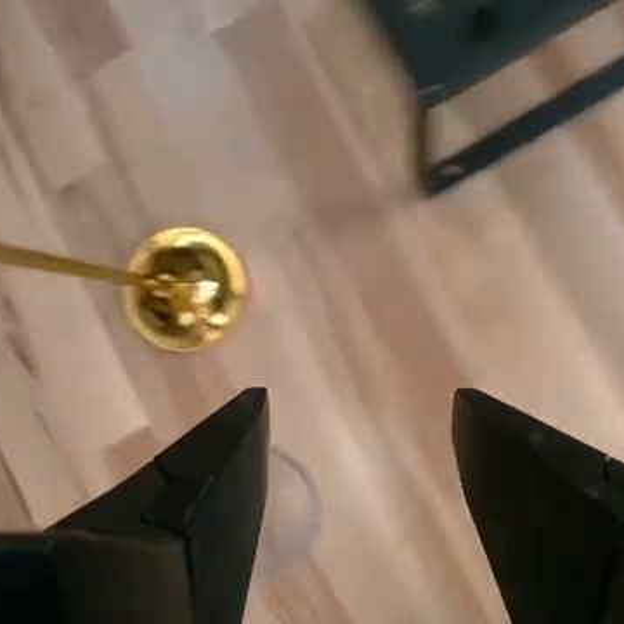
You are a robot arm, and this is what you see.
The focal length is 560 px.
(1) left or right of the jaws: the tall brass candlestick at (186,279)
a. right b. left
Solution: b.
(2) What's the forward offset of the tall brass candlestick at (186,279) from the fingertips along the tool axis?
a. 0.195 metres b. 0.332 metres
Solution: a.
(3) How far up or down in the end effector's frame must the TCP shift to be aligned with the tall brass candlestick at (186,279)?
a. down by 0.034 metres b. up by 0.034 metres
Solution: a.
